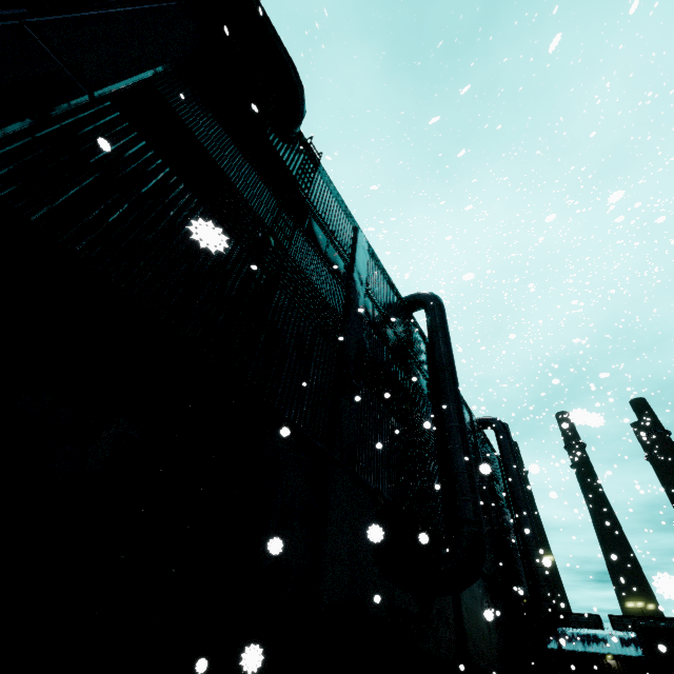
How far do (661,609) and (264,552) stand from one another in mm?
15933

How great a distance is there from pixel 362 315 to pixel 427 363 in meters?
7.75

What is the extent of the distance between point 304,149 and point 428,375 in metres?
11.7

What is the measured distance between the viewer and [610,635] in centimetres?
5000

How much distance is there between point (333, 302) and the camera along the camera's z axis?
1029 centimetres

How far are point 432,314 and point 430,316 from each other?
0.14 m

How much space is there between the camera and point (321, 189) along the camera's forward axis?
12469mm

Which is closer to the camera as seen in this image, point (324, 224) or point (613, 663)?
point (324, 224)

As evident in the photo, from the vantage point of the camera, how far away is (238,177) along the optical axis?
26.1ft

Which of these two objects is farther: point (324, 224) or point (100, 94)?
point (324, 224)

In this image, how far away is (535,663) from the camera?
1780 cm

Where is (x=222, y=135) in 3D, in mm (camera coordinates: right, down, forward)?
(-2695, -4757, 7949)

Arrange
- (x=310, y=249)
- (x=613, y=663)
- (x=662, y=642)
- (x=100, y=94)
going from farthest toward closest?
1. (x=613, y=663)
2. (x=662, y=642)
3. (x=310, y=249)
4. (x=100, y=94)

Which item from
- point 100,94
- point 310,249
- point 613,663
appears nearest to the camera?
point 100,94

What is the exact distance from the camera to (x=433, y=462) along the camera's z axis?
1370 cm

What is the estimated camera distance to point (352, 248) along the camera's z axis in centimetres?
1313

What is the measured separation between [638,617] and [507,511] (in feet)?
175

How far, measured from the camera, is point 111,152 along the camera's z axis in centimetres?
517

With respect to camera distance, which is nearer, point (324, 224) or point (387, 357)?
point (324, 224)

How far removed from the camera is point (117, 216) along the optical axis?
492 cm

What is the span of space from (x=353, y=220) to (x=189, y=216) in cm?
888

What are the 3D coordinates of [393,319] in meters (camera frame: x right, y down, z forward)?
(1.79, -0.55, 10.68)

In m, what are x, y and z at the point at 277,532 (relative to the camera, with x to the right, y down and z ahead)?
(-1.00, 3.28, 5.65)
